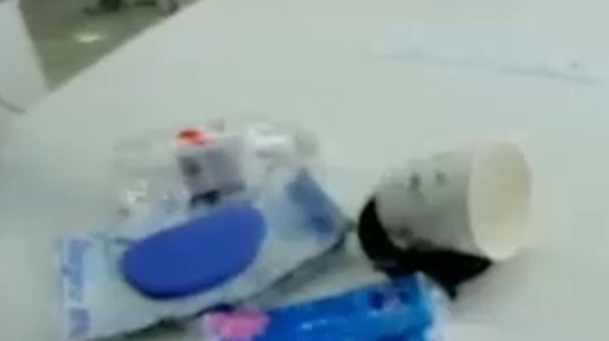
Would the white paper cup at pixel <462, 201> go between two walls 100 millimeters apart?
yes
